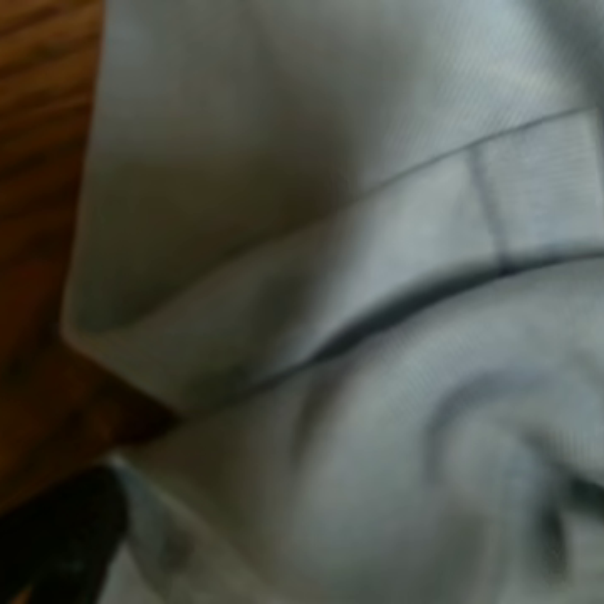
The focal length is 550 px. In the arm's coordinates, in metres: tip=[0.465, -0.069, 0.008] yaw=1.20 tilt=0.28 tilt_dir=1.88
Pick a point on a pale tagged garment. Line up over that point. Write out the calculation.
Pale tagged garment: at (494, 270)
Where the gripper would land: (377, 496)
Gap right in the image: about 0.021 m
Gap up in the image: about 0.039 m
Image right, in the arm's axes = (cos(yaw), sin(yaw)) = (cos(1.20), sin(1.20)) = (0.362, 0.932)
Image up, in the arm's axes = (-sin(yaw), cos(yaw)) = (-0.932, 0.362)
Move = gap right * image right + gap up * image up = 0.021 * (0.362, 0.932) + 0.039 * (-0.932, 0.362) = (-0.029, 0.034) m
Target = tip + move = (0.465, -0.069) + (-0.029, 0.034) = (0.436, -0.035) m
Length of the move = sqrt((-0.029)^2 + 0.034^2) = 0.045 m
Lined up before the move (within 0.02 m)? 0.045 >= 0.02, so no
